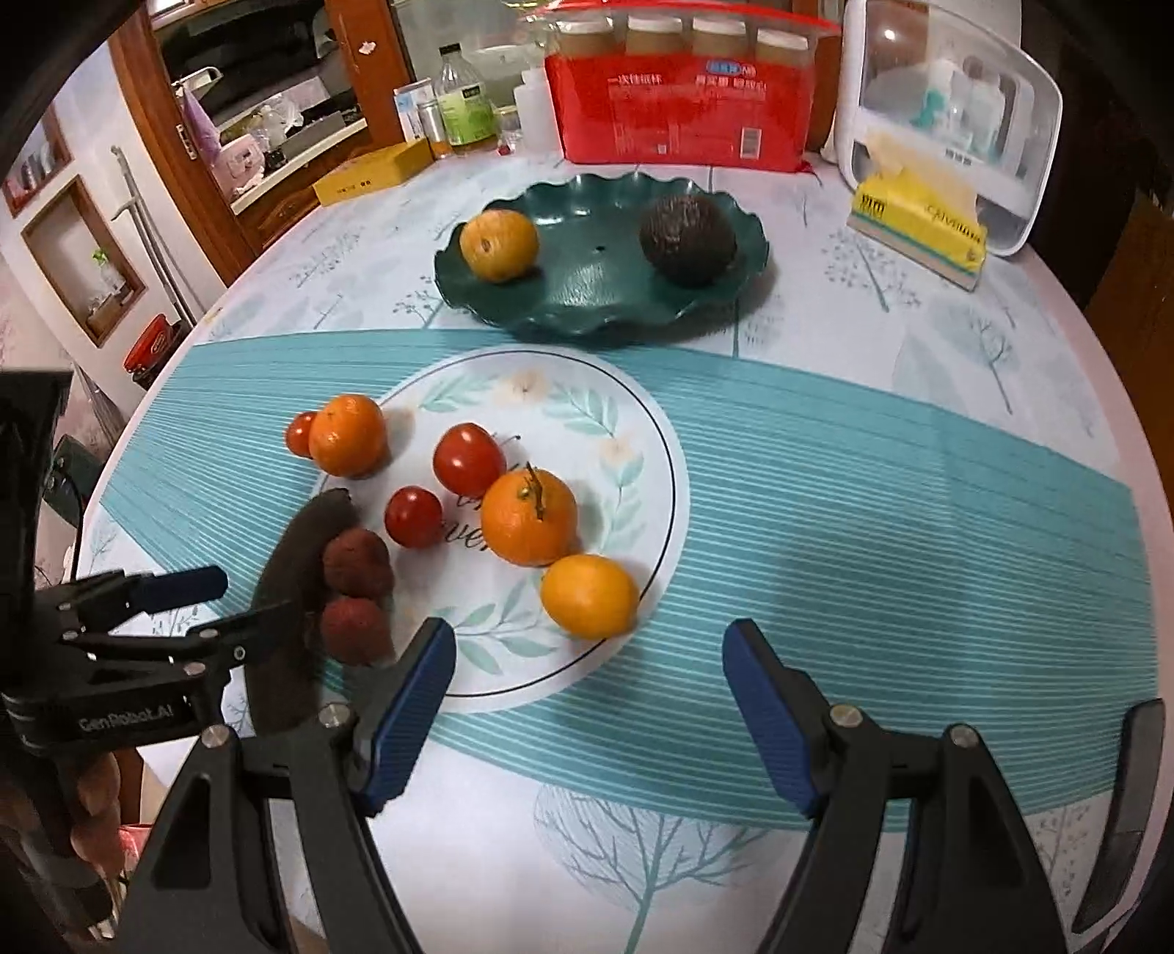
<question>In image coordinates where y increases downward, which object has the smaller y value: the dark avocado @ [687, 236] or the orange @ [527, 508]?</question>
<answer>the dark avocado</answer>
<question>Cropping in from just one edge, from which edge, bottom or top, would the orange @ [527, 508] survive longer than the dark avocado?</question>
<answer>top</answer>
